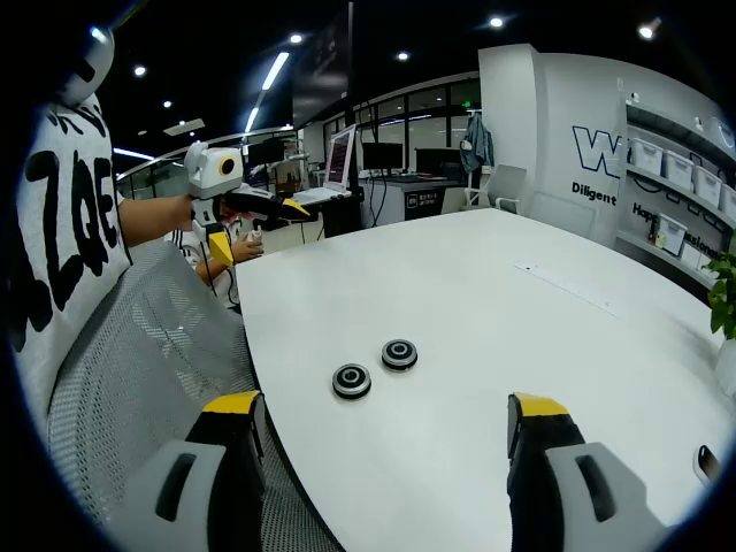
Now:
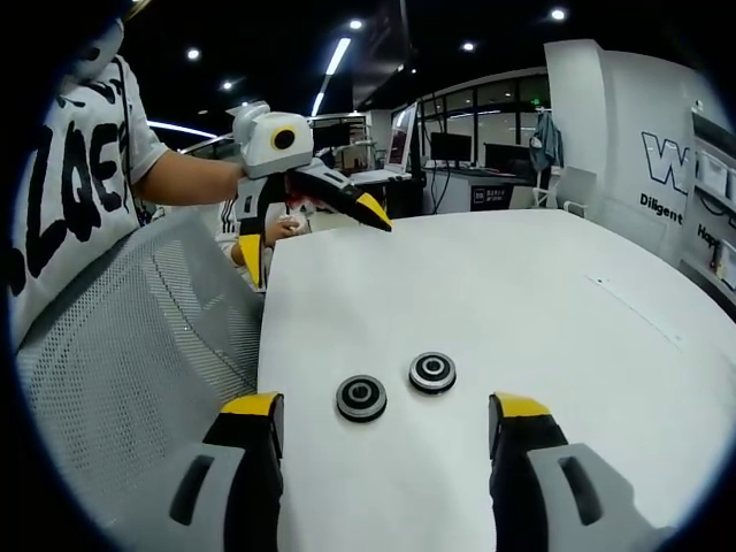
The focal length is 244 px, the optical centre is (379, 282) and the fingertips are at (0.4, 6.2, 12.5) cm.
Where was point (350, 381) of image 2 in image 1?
[341, 369]
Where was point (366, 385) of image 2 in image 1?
[354, 370]
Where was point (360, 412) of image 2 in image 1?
[353, 390]
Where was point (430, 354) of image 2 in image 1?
[396, 341]
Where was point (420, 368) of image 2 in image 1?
[389, 351]
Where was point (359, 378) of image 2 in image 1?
[348, 366]
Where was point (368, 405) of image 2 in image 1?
[358, 384]
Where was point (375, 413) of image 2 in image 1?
[364, 390]
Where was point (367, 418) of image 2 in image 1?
[358, 395]
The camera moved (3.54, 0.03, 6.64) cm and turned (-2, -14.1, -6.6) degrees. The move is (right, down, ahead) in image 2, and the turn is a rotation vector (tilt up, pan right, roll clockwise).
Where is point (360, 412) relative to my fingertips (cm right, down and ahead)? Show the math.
Match in image 1: (353, 390)
Lens distortion: small
Without the rotation = (353, 390) rotated by (2, 14.1, 6.6) degrees = (402, 380)
Shift in x = 402 - 360 = 42 px
Pixels from centre = 402 - 379 = 23 px
Depth = (focal length × move right - pixels from centre × move ahead) / shift = (244 × 3.54 - 23 × 6.64) / 42 = (863.76 - 152.72) / 42 = 711.04 / 42 = 16.9 cm
Right of the camera ≈ -1.5 cm
Down from the camera ≈ 10.0 cm
Offset = (right, down, depth) - fingertips = (-1.5, 10.0, 16.9) - (0.4, 6.2, 12.5) = (-1.9, 3.8, 4.4) cm
Would the fingertips close on that exact spot? no
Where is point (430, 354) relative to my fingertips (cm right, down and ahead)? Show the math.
Match in image 1: (396, 341)
Lens distortion: too large to triangulate
Depth ≈ 22.1 cm
Right of the camera ≈ 4.8 cm
Down from the camera ≈ 6.8 cm
Offset = (right, down, depth) - fingertips = (4.8, 6.8, 22.1) - (0.4, 6.2, 12.5) = (4.4, 0.6, 9.6) cm
Would the fingertips close on that exact spot? no
